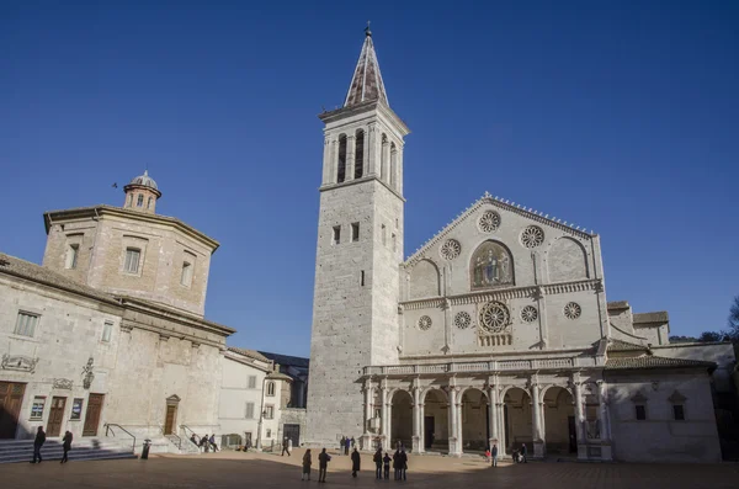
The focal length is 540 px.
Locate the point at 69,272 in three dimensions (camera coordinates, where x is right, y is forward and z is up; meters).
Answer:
(-16.60, 30.16, -1.57)

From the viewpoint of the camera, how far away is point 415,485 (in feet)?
59.9

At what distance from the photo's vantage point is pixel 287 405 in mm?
50438

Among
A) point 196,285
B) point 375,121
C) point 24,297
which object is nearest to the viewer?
point 24,297

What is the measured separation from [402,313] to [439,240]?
617 cm

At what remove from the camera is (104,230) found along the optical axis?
98.0 feet

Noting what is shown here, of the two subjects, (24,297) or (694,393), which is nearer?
(24,297)

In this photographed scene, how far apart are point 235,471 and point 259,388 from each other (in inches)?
718

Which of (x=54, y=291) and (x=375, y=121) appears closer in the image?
(x=54, y=291)

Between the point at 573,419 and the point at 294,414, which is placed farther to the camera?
the point at 294,414

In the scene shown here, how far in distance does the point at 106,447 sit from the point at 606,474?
21514 millimetres

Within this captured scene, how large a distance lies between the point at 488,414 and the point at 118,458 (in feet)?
69.5

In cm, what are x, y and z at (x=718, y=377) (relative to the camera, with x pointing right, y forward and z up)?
(2833, 4419, -1079)

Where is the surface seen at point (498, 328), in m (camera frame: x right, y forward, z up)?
(8.77, 37.09, -5.70)

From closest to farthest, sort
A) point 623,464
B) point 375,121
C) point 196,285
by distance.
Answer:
point 623,464, point 196,285, point 375,121

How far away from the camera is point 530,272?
37.0m

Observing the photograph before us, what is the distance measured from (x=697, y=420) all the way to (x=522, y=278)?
12954 millimetres

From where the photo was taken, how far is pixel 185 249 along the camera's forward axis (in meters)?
32.7

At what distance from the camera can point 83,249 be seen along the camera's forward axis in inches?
1192

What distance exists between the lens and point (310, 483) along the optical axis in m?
18.6

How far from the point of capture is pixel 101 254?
2948cm

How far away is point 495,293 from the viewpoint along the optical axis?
3769 centimetres

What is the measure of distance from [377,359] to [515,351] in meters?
9.19
